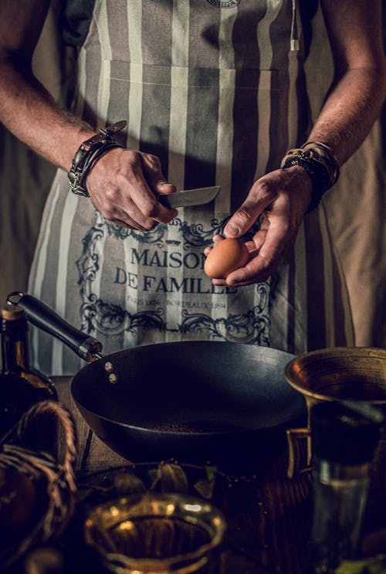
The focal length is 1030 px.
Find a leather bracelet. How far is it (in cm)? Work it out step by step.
Pixel: (92, 156)
Endpoints: (69, 188), (122, 120)
Span in the image = √((122 - 69)² + (188 - 120)²) = 86 px
Physical span ≈ 10.4 cm
Distance = focal length · physical span / span in the image = 1030 · 10.4 / 86 = 124.6 cm
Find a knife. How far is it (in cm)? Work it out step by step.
Pixel: (189, 197)
Endpoints: (159, 201), (218, 193)
Span in the image = √((218 - 159)² + (201 - 193)²) = 60 px
Physical span ≈ 6.8 cm
Distance = focal length · physical span / span in the image = 1030 · 6.8 / 60 = 116.7 cm
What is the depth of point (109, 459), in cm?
105.3
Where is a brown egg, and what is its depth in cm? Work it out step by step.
Pixel: (225, 258)
Endpoints: (205, 273), (245, 244)
Span in the image = √((245 - 205)² + (273 - 244)²) = 49 px
Physical span ≈ 5.7 cm
Distance = focal length · physical span / span in the image = 1030 · 5.7 / 49 = 119.8 cm
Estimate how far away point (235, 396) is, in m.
1.142
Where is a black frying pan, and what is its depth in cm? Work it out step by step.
Pixel: (179, 395)
Endpoints: (8, 298), (299, 419)
Span in the image = √((299 - 8)² + (419 - 298)²) = 315 px
Physical span ≈ 34.3 cm
Distance = focal length · physical span / span in the image = 1030 · 34.3 / 315 = 112.2 cm
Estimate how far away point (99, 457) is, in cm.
105.5
